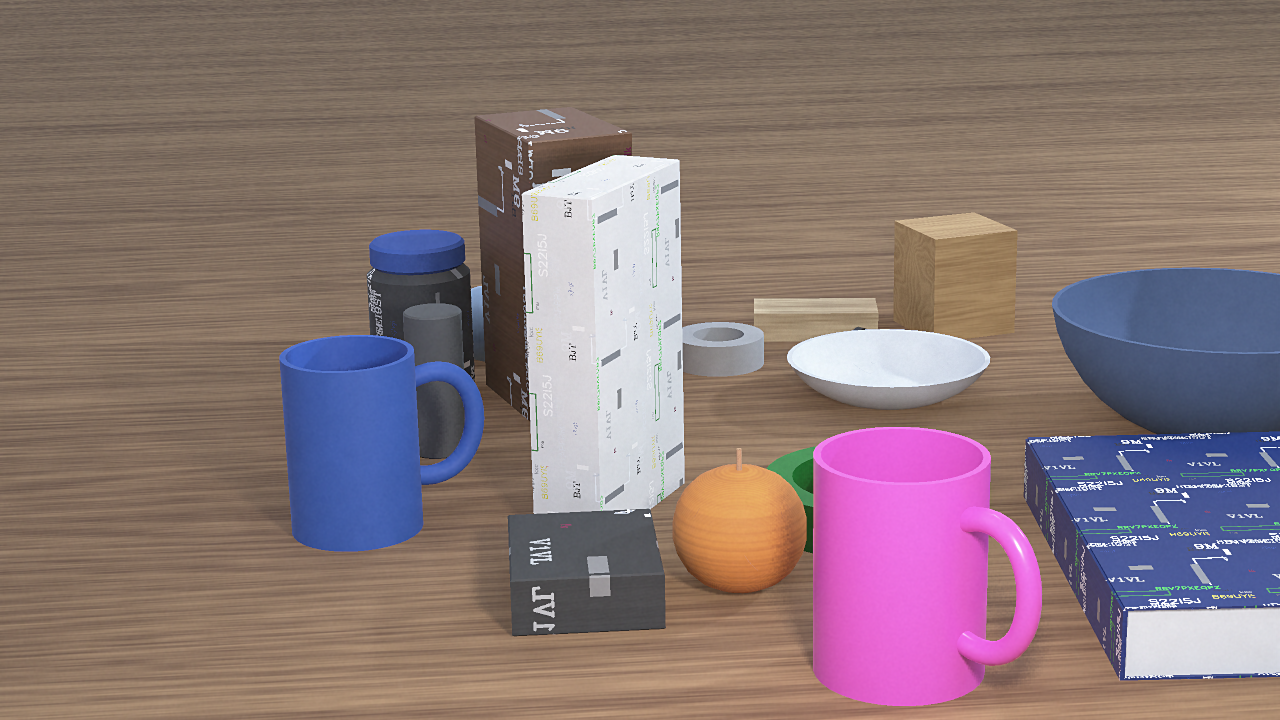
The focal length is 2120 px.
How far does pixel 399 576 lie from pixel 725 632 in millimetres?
169

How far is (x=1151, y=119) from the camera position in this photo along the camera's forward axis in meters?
2.10

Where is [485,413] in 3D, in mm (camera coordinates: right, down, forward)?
(-91, 31, 1244)

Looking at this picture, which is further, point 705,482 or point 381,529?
point 381,529

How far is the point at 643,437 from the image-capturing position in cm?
106.7

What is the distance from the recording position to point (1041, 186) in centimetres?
181.1

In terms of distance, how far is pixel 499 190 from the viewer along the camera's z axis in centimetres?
122.2

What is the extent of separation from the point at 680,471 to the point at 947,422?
18.4 centimetres

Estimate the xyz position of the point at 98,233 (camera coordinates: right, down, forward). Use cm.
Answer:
(-43.9, -10.3, 171.5)

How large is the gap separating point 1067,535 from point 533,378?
26.4 centimetres

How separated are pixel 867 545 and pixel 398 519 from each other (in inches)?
11.35

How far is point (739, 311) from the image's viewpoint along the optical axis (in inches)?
56.99

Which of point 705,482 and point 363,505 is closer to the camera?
point 705,482

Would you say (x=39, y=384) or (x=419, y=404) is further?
(x=39, y=384)

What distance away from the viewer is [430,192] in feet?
6.04

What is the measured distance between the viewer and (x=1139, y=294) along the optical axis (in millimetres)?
1263

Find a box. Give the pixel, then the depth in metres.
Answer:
[605, 336], 1.015 metres

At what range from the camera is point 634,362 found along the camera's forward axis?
104.8 centimetres
